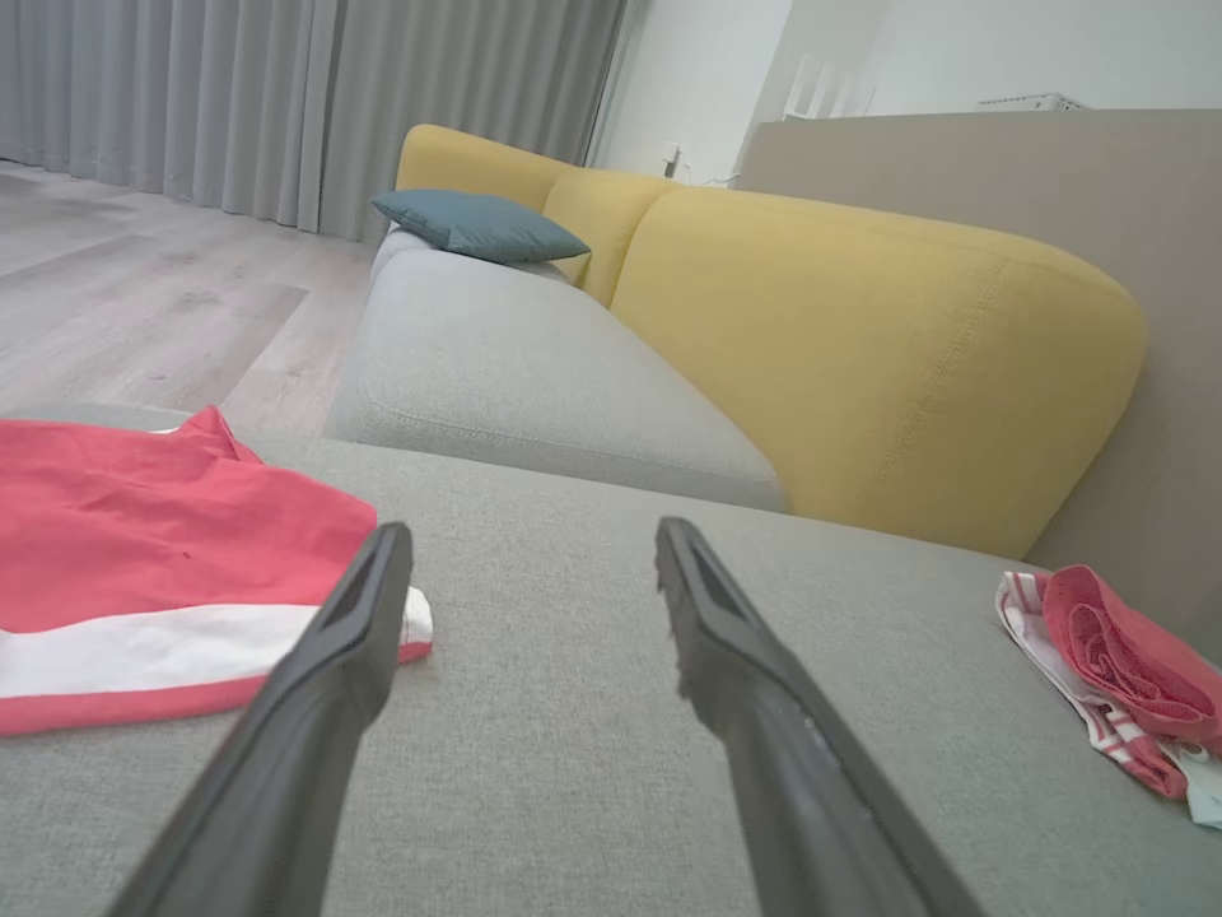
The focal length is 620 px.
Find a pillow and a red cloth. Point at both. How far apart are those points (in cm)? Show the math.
Pillow: at (486, 227), depth ≈ 166.7 cm
Red cloth: at (1188, 704), depth ≈ 33.8 cm
Gap in the image plane ≈ 96.1 cm
Depth gap = 166.7 − 33.8 = 132.9 cm
Straight-line distance = √(gap in the image plane² + depth gap²) = √(96.1² + 132.9²) = 164.0 cm
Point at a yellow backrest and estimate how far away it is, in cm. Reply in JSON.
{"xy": [912, 348], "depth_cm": 68.5}
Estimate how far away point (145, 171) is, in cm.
321.8
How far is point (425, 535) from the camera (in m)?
0.366
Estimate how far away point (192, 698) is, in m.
0.228
